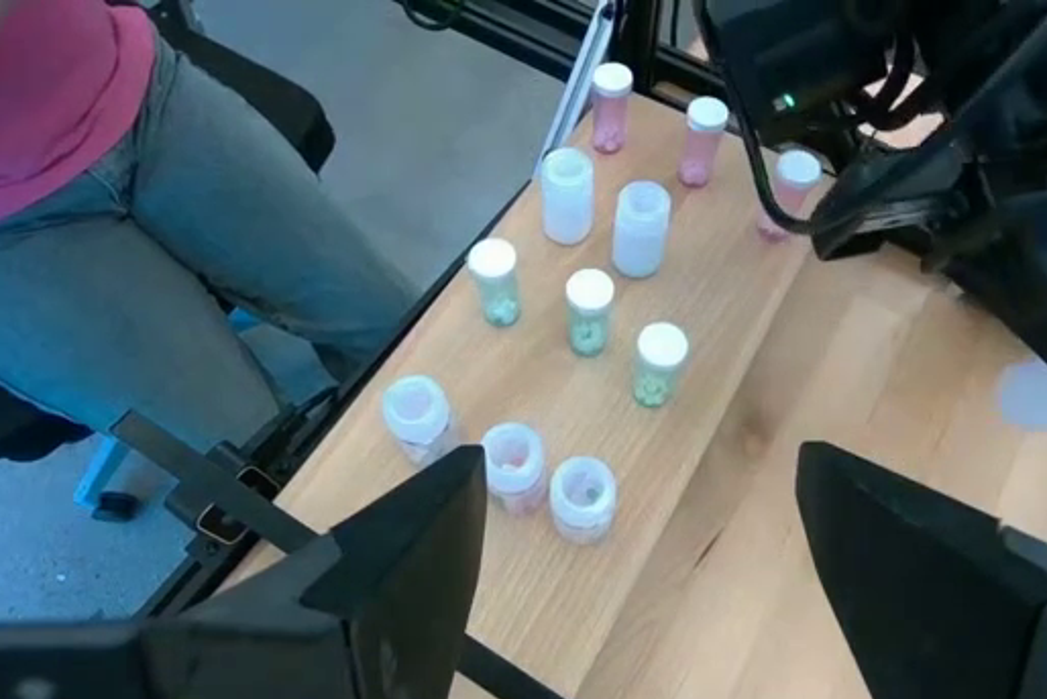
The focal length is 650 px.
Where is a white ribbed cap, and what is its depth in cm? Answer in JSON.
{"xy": [416, 406], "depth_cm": 34.5}
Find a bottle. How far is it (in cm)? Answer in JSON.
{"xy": [587, 288], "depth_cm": 36.8}
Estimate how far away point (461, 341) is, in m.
0.422
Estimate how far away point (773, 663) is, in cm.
38.0
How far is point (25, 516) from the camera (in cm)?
123.3
